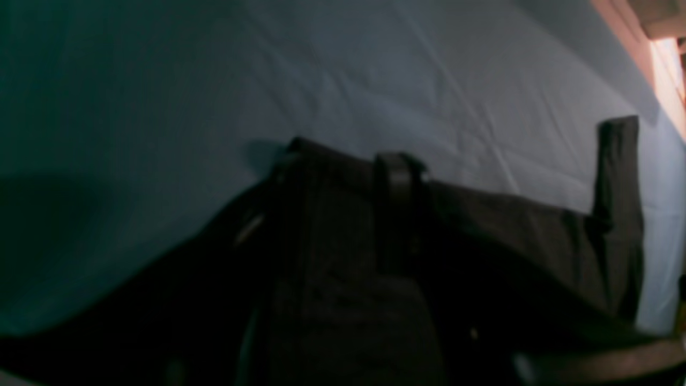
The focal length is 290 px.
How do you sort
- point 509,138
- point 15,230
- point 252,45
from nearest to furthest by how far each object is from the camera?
1. point 15,230
2. point 252,45
3. point 509,138

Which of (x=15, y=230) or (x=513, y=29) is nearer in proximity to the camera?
(x=15, y=230)

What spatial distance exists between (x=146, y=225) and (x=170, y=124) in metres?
0.045

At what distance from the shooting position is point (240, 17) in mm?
145

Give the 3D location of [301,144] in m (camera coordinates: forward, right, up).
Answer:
(0.161, -0.026, 0.029)

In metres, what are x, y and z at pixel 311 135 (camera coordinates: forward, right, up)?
(0.165, -0.021, 0.034)

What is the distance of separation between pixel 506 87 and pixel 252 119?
237mm

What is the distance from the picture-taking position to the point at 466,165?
0.237 meters

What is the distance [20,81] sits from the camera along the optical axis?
0.335 ft

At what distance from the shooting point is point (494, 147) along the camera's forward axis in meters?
0.257

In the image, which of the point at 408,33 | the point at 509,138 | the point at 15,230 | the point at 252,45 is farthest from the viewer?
the point at 509,138

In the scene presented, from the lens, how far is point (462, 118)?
235 mm

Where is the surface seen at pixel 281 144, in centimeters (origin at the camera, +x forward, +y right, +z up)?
(15.5, -3.6, 2.8)

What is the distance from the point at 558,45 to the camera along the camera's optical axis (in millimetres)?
324

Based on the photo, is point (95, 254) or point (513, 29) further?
point (513, 29)

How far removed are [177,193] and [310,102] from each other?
0.272ft

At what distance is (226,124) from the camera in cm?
14.0

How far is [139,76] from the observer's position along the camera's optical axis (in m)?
0.122

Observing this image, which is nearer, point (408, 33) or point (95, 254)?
point (95, 254)

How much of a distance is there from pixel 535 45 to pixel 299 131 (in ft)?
0.938

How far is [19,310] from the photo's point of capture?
10.1cm

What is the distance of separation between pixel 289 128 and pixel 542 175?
272 millimetres

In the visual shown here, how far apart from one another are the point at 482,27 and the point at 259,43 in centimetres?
20.3
